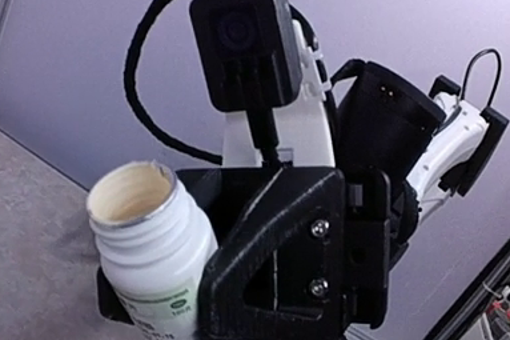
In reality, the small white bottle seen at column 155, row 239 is 0.027 m wide.
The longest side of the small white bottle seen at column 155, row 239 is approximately 0.043 m.
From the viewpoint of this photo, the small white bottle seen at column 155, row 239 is 0.102 m away.
